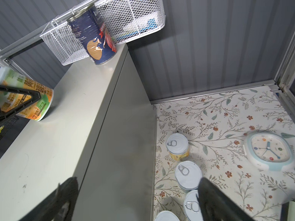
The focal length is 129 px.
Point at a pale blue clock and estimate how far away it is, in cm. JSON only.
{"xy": [269, 151], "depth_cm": 35.7}
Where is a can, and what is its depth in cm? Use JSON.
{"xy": [21, 96], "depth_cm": 23.9}
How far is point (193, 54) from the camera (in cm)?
51.0
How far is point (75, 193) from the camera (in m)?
0.09
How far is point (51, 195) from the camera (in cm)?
7.4
